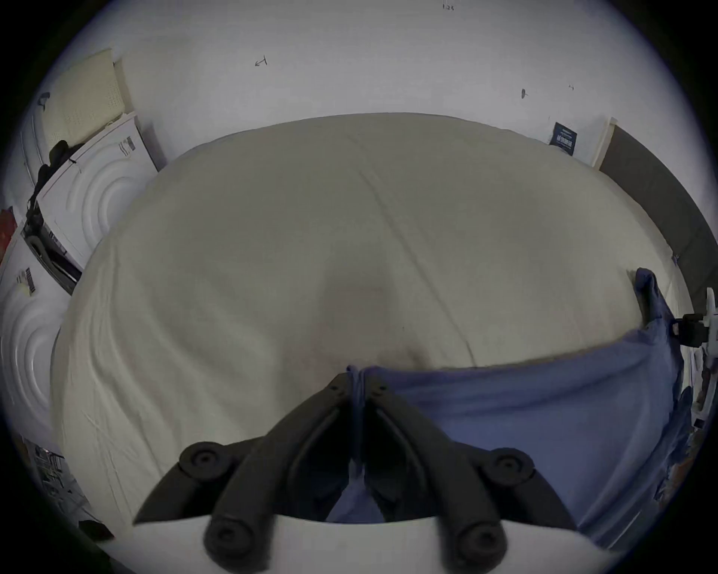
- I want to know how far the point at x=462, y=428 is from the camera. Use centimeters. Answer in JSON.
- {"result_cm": 9.6}
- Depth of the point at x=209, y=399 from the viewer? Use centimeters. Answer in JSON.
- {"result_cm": 10.9}
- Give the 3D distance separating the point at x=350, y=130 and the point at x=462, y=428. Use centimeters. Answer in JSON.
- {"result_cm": 52.8}
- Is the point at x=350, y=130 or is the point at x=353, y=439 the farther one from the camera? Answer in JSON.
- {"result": "point at x=350, y=130"}
